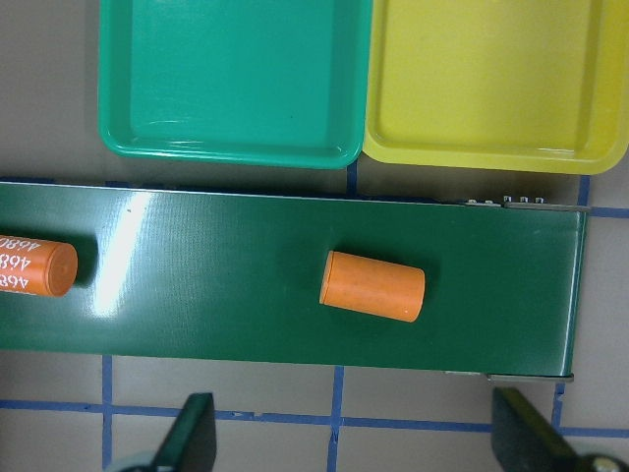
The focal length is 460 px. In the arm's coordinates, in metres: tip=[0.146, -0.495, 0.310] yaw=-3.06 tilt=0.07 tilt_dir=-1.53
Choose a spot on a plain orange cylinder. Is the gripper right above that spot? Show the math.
Plain orange cylinder: at (359, 284)
Where the gripper would land: (331, 294)
Offset right in the picture: about 0.024 m
Offset up in the picture: about 0.007 m
Picture right, in the arm's axes = (cos(yaw), sin(yaw)) = (cos(-3.06), sin(-3.06)) = (-0.997, -0.082)
Picture up, in the arm's axes = (-sin(yaw), cos(yaw)) = (0.082, -0.997)
Move = offset right * picture right + offset up * picture up = 0.024 * (-0.997, -0.082) + 0.007 * (0.082, -0.997) = (-0.023, -0.009) m
Target = tip + move = (0.146, -0.495) + (-0.023, -0.009) = (0.123, -0.504) m
Length of the move = sqrt((-0.023)^2 + (-0.009)^2) = 0.025 m
Lined up (within 0.02 m)? 0.025 >= 0.02, so no
